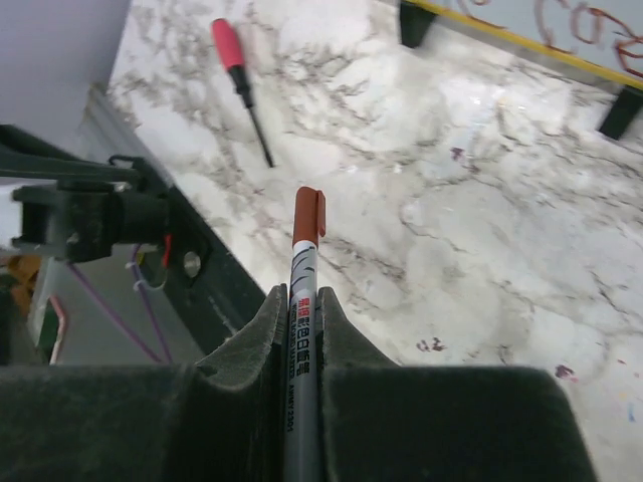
* **the spot at pixel (25,56) distance to camera:** 54 cm
* **less depth (the spot at pixel (167,259) vs the spot at pixel (359,265)):** the spot at pixel (359,265)
* **the spot at pixel (506,30) camera depth:** 22 cm
* **lens-to-spot at pixel (519,233) distance:** 25 cm
* **range to the spot at pixel (573,166):** 23 cm
* **the spot at pixel (109,87) observed depth:** 58 cm
* **Distance (the spot at pixel (167,259), the spot at pixel (359,265)):** 28 cm
